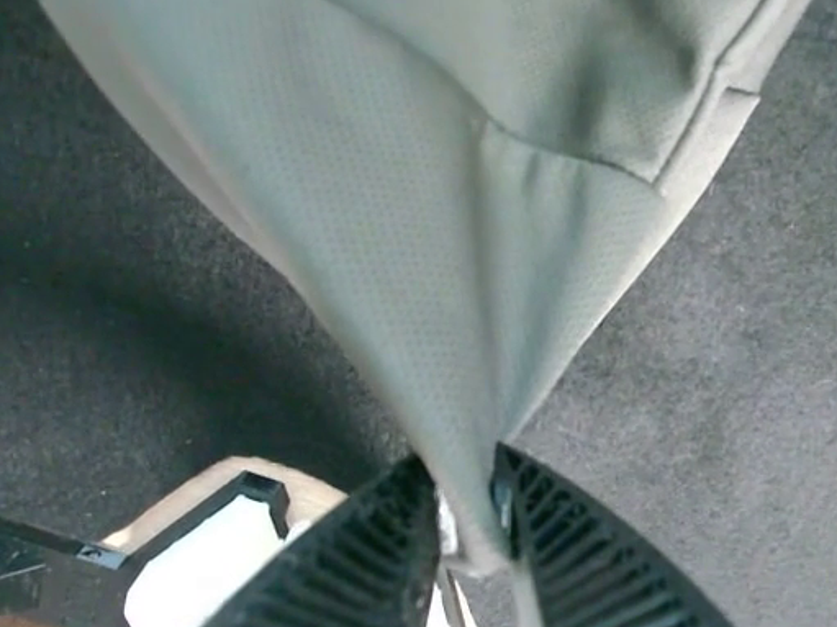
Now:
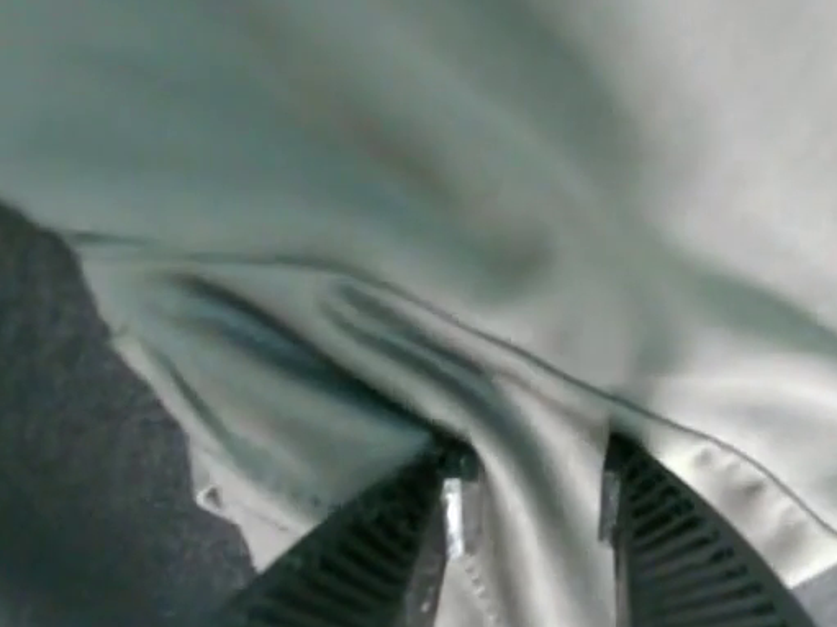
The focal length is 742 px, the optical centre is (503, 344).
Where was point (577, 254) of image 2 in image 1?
out of view
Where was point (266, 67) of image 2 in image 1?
out of view
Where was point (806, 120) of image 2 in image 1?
out of view
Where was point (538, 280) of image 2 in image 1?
out of view
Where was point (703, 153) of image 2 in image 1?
out of view
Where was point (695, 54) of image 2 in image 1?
out of view
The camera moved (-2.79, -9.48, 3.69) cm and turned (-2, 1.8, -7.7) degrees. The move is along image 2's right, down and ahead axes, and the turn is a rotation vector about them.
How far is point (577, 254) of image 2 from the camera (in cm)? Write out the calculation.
Match in image 1: out of view, so can't triangulate
Depth by eye ≈ 11.9 cm
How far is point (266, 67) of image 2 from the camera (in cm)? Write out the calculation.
Match in image 1: out of view, so can't triangulate
Depth by eye ≈ 10.9 cm
